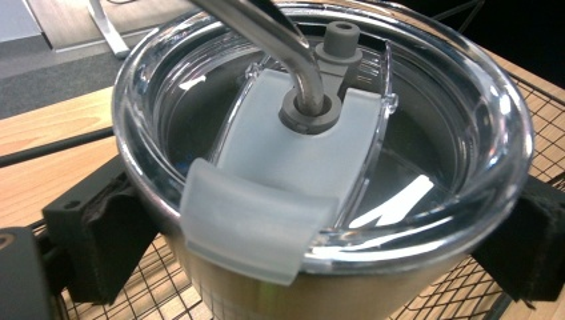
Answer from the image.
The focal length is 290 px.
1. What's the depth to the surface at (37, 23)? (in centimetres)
~138 centimetres
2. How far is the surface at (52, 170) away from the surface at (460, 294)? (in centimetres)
~33 centimetres
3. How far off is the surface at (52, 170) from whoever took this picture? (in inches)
~9 inches
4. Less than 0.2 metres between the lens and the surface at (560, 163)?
no
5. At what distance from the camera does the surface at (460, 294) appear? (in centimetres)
~20 centimetres
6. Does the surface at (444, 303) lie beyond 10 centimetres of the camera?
yes
